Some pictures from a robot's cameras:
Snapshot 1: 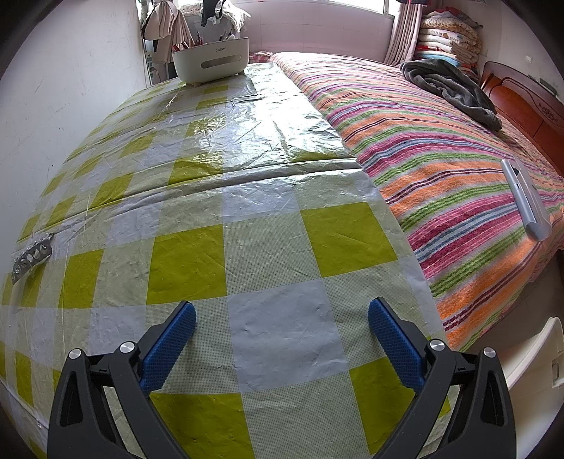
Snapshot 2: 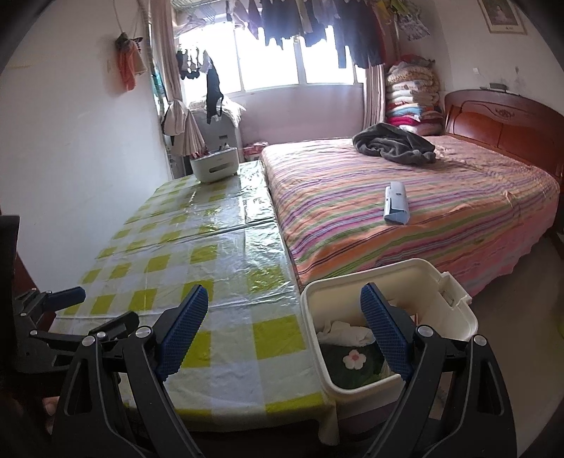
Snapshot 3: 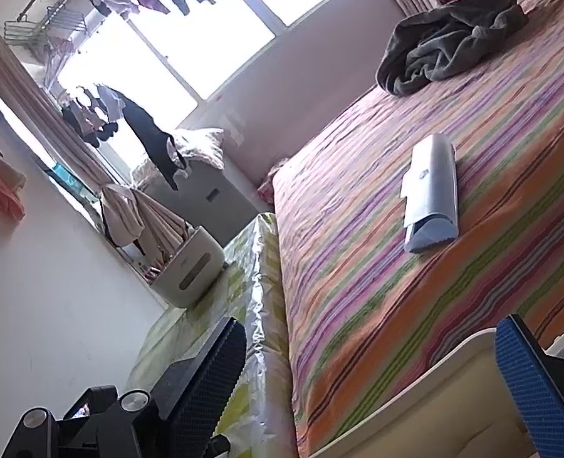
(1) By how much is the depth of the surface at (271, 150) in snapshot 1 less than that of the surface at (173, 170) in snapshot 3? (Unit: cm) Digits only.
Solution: 185.5
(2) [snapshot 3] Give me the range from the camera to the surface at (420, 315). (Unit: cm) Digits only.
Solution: 28.2
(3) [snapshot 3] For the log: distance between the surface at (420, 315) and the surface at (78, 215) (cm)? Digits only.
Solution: 182.0
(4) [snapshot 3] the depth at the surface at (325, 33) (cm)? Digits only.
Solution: 256.9
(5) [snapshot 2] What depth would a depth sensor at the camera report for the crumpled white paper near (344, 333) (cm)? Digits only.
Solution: 29.9
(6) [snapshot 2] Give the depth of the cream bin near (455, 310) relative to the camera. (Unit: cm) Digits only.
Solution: 21.7
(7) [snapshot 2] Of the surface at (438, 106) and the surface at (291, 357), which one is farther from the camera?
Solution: surface at (438, 106)
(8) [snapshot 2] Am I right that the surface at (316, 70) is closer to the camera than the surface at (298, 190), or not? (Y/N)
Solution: N
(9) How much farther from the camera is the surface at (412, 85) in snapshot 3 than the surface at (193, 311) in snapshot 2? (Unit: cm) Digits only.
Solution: 73.8
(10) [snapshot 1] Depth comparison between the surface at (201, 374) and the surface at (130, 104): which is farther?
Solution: surface at (130, 104)
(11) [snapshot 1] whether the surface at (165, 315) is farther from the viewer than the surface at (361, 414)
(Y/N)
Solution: Y
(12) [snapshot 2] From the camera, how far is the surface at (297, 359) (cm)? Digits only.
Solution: 20.5
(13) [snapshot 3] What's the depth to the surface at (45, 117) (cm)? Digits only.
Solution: 171.6
